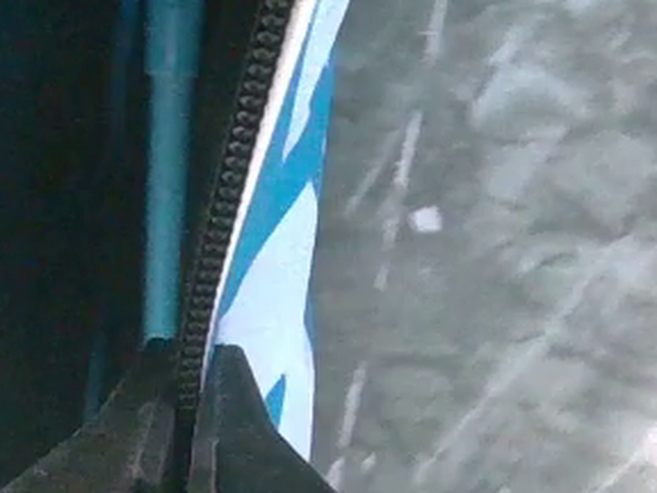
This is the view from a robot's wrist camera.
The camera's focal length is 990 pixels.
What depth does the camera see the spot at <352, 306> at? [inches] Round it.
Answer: roughly 9 inches
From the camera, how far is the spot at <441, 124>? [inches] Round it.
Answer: roughly 9 inches
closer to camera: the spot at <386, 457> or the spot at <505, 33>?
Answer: the spot at <505, 33>
